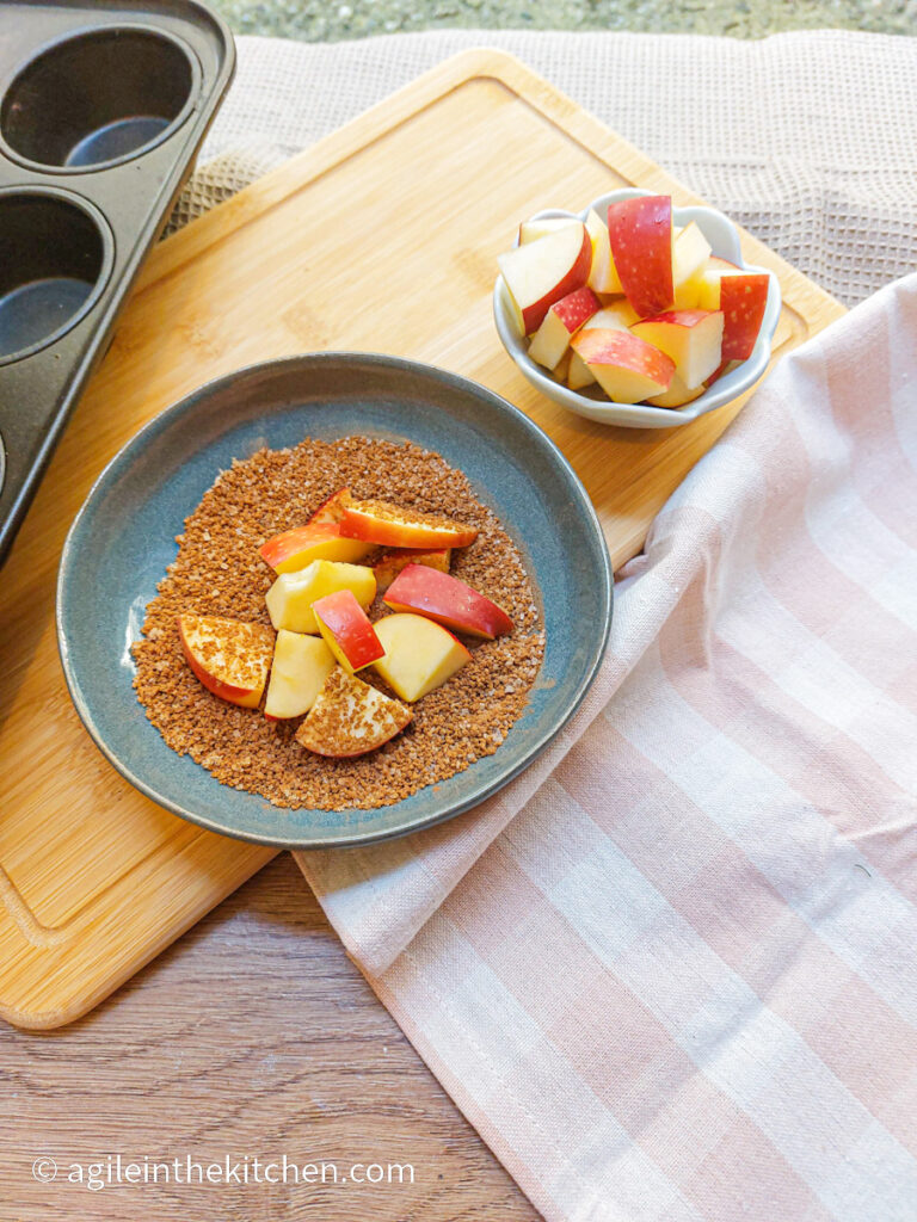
### Before I do anything, I need to know how wide the blue ceramic plate at [277, 420] is. Tell me briefly.
The blue ceramic plate at [277, 420] is roughly 21.4 centimetres across.

### Would the white scalloped bowl at [648, 412] make it through a 30 centimetres-wide passage? True or false?
true

### Would you mind estimating how wide the plate rim at [300, 364] is? Tell me briefly.
Edge to edge, the plate rim at [300, 364] spans 21.6 centimetres.

### Compute the depth of the plate rim at [300, 364] in camera coordinates. Tell me briefly.
The plate rim at [300, 364] sits 58.2 centimetres from the camera.

